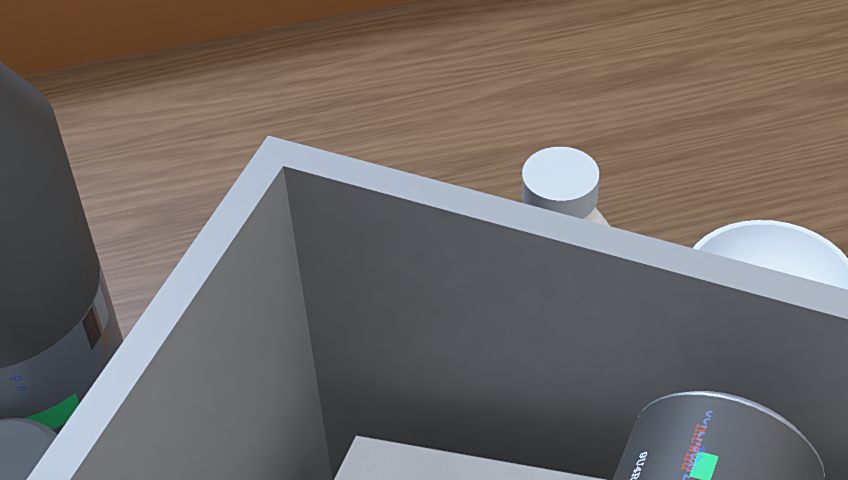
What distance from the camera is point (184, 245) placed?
823 mm

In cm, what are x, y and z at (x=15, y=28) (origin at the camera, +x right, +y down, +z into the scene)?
(-24.7, -12.8, 90.2)

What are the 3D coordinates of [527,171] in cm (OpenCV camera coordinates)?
(4.1, -2.7, 58.5)

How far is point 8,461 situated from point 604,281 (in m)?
0.236

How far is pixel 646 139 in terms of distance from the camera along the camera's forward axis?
34.04 inches

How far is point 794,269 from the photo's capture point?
0.785 m

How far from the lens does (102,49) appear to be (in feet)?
3.048

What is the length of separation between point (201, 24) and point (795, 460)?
562mm

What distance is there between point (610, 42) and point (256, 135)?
0.747 feet

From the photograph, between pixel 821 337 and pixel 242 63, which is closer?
pixel 821 337

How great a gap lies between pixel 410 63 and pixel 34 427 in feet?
1.357

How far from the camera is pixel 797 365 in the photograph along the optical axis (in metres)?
0.511

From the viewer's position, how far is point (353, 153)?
2.845ft

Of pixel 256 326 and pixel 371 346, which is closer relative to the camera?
pixel 256 326

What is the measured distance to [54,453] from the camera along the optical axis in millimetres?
462

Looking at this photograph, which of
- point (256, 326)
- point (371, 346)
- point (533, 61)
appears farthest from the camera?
point (533, 61)

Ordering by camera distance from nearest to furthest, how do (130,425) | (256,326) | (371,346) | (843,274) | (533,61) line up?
(130,425) < (256,326) < (371,346) < (843,274) < (533,61)

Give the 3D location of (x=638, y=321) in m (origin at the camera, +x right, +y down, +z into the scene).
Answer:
(0.076, 0.029, 0.528)

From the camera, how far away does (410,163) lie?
2.820 ft

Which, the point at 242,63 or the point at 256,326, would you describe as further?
the point at 242,63

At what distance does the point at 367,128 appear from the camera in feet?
2.891

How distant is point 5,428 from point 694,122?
45.9cm

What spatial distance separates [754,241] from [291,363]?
299 millimetres
